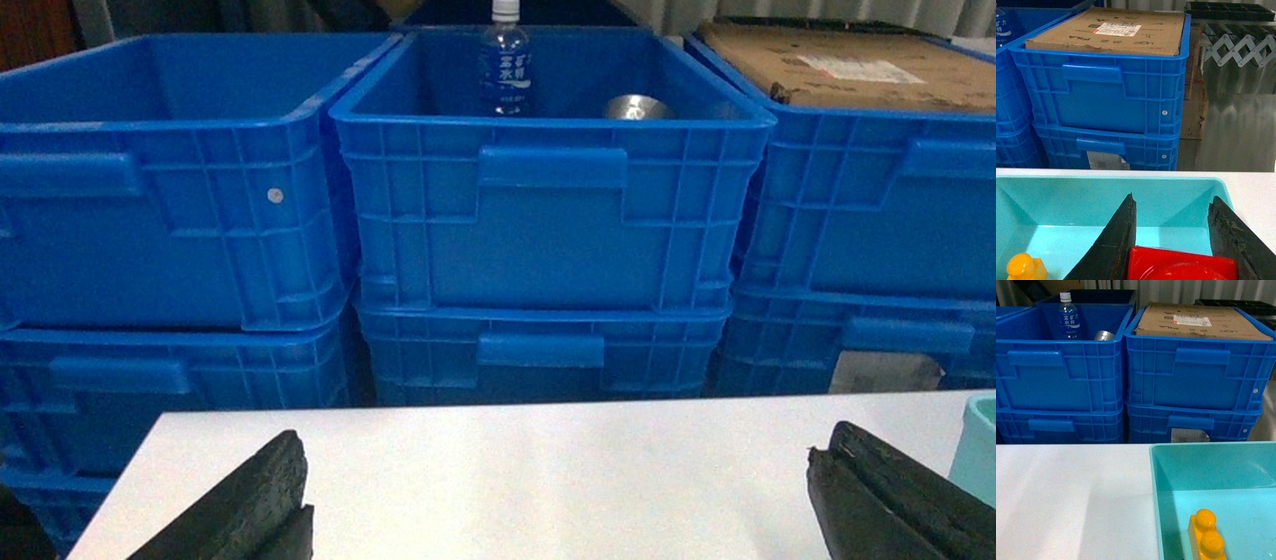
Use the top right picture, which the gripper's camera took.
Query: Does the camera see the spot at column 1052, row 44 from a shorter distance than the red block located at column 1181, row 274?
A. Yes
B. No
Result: B. No
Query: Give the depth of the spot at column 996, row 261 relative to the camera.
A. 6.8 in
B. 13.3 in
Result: B. 13.3 in
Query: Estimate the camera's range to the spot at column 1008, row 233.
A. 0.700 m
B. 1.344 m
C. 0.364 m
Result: C. 0.364 m
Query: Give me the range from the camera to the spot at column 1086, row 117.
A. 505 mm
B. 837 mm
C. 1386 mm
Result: A. 505 mm
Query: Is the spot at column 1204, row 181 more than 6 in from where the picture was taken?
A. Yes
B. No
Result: A. Yes
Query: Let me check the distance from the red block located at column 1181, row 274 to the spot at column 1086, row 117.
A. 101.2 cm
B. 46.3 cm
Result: B. 46.3 cm
